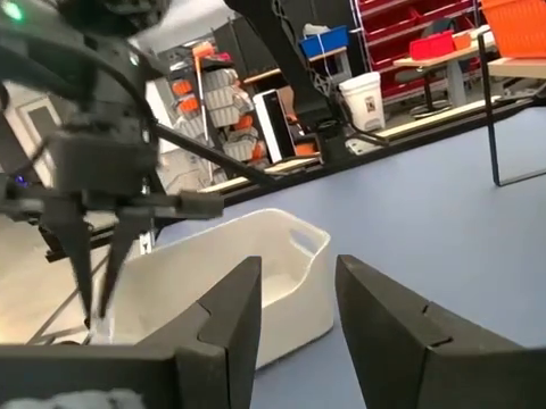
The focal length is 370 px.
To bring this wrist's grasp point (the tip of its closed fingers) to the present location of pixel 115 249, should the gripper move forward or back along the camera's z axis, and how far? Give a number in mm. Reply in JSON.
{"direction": "forward", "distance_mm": 164}

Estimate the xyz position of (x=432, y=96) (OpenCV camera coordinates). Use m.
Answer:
(1.522, -1.036, 3.546)

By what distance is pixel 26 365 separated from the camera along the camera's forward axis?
34mm

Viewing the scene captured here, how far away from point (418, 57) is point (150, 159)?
2450mm

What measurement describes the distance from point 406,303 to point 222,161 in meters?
0.60

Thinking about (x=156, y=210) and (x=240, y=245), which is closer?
(x=156, y=210)

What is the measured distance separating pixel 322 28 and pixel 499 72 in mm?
3589

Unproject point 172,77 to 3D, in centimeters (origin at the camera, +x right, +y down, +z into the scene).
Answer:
(-68.3, -85.7, 246.4)

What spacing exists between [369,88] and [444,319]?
143.22 inches

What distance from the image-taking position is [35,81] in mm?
239

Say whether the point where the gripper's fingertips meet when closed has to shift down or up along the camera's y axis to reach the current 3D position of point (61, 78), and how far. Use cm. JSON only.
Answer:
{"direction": "up", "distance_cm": 10.6}

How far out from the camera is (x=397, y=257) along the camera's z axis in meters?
0.38

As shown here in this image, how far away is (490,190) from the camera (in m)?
0.45

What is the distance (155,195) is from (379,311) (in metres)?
0.24

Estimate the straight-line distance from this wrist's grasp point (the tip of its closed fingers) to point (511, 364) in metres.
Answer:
0.07

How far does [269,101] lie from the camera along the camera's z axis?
2260 millimetres

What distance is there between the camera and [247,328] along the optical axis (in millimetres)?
74

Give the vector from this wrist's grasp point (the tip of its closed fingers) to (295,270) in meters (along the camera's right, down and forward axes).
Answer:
(0.016, 0.053, 0.290)

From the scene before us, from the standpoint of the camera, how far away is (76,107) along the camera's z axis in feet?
0.85

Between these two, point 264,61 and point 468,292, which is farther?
point 264,61

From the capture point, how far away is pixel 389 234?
1.408 feet

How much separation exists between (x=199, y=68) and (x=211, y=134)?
0.44 meters

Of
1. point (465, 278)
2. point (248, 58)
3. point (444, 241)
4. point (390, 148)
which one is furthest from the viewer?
point (248, 58)

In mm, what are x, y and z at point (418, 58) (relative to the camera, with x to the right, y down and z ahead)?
(904, -913, 2317)

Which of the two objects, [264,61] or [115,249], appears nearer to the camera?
[115,249]

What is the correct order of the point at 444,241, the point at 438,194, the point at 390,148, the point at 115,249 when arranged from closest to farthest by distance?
the point at 115,249 → the point at 444,241 → the point at 438,194 → the point at 390,148

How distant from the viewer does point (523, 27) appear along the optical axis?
335 millimetres
